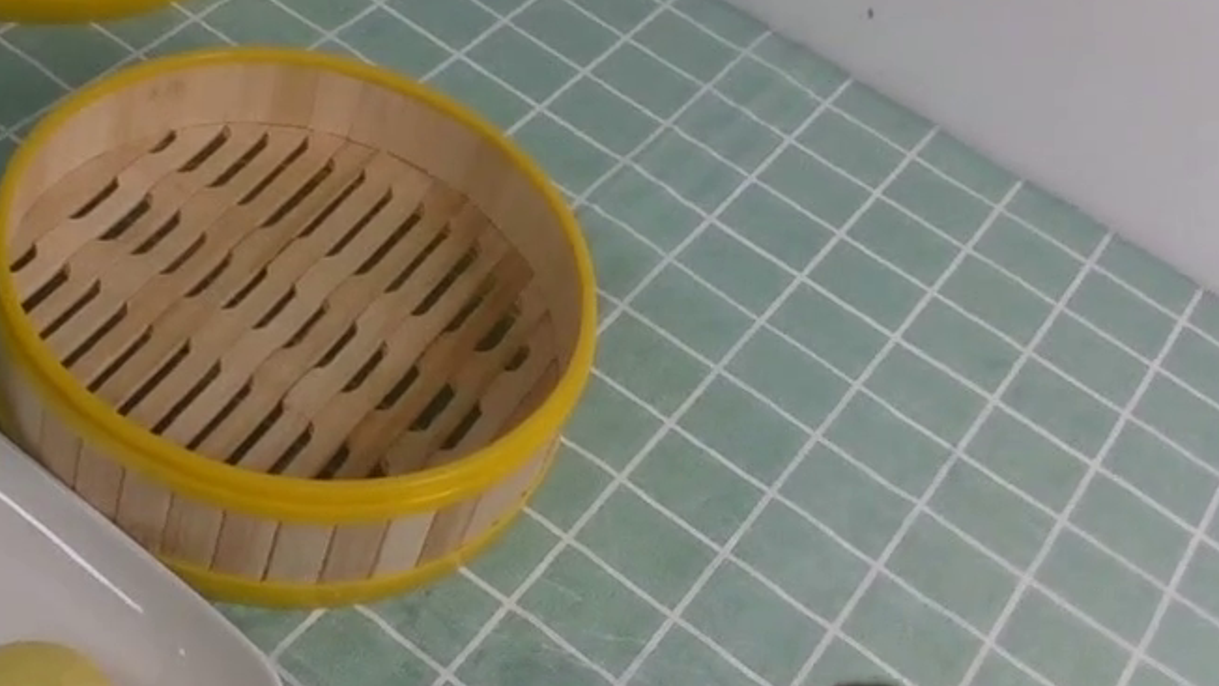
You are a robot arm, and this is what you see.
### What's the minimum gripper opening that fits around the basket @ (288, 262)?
That'd be about 227 mm.

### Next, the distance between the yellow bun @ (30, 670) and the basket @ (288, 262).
About 218 mm apart.

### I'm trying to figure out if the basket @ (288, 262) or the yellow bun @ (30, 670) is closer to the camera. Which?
The yellow bun is the nearer one.

